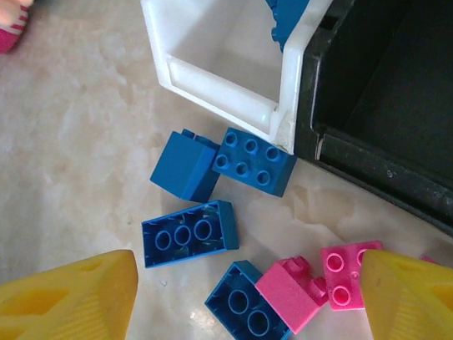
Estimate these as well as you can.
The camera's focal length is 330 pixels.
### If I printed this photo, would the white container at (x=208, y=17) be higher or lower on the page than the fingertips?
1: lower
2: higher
2

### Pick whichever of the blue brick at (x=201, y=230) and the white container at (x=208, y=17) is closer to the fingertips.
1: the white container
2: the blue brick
2

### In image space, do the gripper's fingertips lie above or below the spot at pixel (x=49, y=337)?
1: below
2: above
2

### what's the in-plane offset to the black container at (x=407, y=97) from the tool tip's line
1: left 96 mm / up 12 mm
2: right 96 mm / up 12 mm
2

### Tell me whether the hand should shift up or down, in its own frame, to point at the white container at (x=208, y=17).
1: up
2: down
1

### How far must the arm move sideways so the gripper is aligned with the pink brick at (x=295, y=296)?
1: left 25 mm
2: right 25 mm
2

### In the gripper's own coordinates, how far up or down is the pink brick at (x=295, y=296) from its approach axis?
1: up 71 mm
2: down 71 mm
2

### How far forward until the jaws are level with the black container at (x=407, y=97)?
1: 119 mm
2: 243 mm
1

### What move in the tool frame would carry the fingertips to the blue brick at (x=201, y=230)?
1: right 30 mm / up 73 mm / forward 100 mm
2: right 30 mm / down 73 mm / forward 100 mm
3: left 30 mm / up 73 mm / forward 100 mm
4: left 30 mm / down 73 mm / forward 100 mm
4

